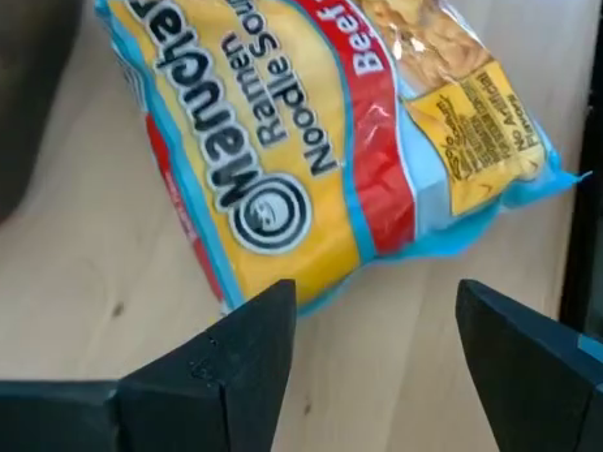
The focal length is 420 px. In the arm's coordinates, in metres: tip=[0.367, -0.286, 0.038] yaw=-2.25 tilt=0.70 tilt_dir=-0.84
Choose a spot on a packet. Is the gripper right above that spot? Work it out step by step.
Packet: pixel (319, 138)
Where the gripper would land: (348, 315)
Gap right in the picture ≈ -0.015 m
Gap up in the picture ≈ 0.047 m
Picture right, in the arm's axes = (cos(yaw), sin(yaw)) = (cos(-2.25), sin(-2.25)) = (-0.628, -0.778)
Picture up, in the arm's axes = (-sin(yaw), cos(yaw)) = (0.778, -0.628)
Move = gap right * picture right + gap up * picture up = -0.015 * (-0.628, -0.778) + 0.047 * (0.778, -0.628) = (0.046, -0.018) m
Target = tip + move = (0.367, -0.286) + (0.046, -0.018) = (0.413, -0.304) m
Distance to move = sqrt(0.046^2 + (-0.018)^2) = 0.049 m
Lined up (within 0.02 m)? 0.049 >= 0.02, so no
